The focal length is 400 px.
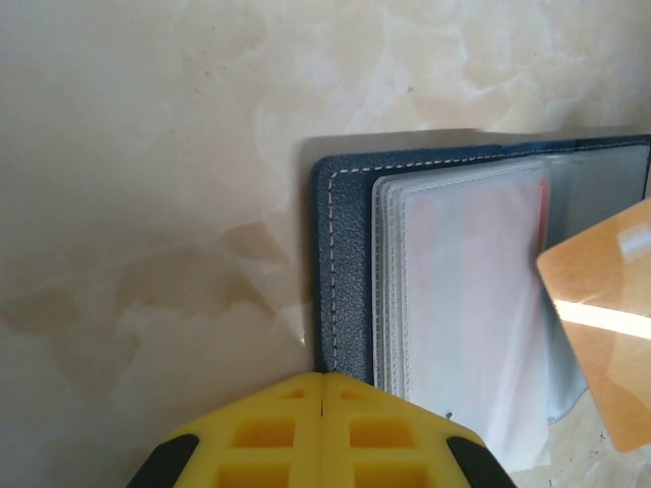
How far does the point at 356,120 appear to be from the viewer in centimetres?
8.8

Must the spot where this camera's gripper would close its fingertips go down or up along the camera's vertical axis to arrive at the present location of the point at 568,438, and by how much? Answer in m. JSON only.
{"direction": "down", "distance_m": 0.053}

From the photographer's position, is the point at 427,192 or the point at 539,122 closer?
the point at 427,192

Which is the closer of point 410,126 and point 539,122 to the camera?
point 410,126

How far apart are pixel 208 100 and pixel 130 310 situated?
39 millimetres

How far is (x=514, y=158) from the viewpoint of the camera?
0.115m

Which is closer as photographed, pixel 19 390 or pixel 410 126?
pixel 19 390

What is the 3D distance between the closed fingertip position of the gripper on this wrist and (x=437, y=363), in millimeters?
32

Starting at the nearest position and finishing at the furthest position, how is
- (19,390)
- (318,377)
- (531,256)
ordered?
(19,390), (318,377), (531,256)

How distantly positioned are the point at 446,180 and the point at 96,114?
0.239 feet

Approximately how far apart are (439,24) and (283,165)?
0.178ft

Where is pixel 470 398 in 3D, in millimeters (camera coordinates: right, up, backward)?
(44, -44, -116)

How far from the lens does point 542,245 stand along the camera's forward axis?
12.4cm

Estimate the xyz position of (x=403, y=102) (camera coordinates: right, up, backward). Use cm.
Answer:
(2.0, 3.4, -9.4)

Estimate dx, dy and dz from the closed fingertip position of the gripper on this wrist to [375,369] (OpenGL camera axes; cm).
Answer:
(1.3, 0.5, -0.2)

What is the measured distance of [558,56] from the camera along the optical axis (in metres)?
0.124

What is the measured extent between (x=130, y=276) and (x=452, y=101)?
86 millimetres

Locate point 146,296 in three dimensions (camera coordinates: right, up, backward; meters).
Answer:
(-0.030, -0.009, -0.071)

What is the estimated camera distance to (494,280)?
113 millimetres

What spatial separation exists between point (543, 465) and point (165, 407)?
17.1 centimetres

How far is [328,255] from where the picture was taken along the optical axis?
86mm

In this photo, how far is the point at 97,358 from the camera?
0.068 m

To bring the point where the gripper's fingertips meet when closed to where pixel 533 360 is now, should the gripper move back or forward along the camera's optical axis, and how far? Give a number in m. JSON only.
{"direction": "forward", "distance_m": 0.040}

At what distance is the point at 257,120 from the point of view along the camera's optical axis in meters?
0.076

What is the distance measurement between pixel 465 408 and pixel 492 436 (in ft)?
0.078

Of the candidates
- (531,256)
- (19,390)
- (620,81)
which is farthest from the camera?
(620,81)

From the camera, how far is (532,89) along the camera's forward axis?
0.394 ft
